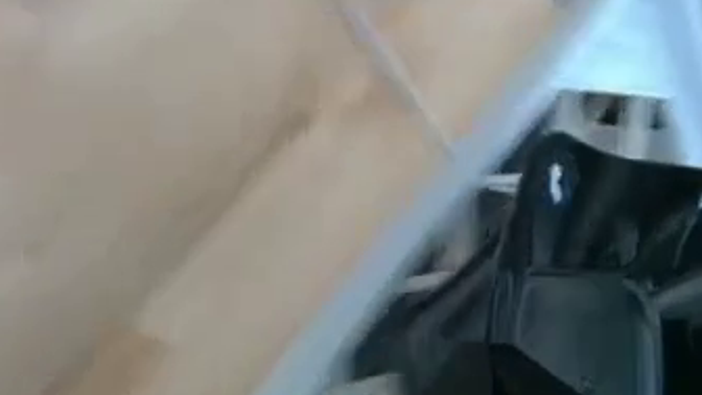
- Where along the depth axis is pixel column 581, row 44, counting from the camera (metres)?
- approximately 0.171 meters
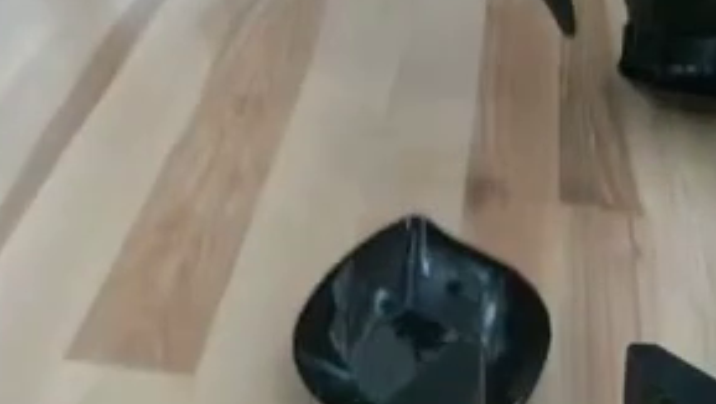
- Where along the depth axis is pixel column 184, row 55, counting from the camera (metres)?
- approximately 0.436 meters
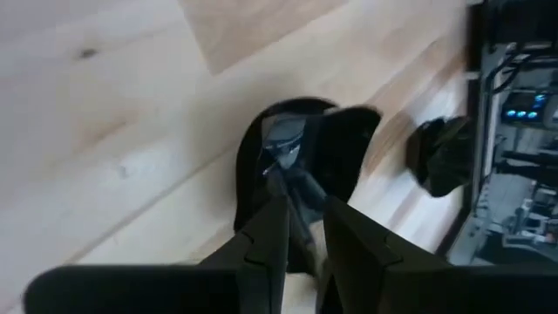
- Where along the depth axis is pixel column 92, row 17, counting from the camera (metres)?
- approximately 0.123 meters
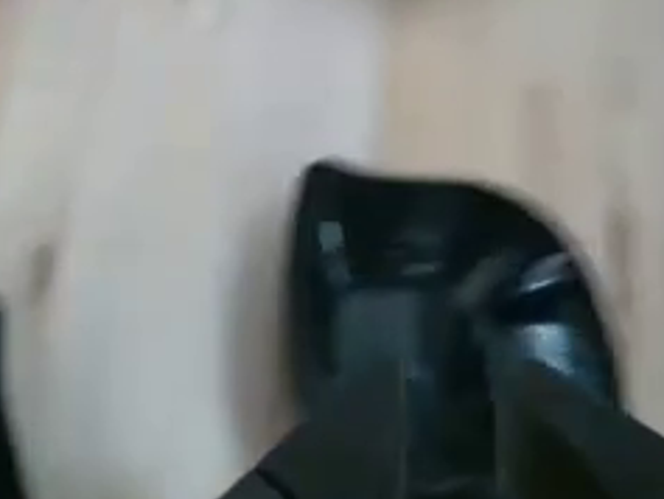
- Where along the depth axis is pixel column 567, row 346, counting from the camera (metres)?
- approximately 0.209 meters
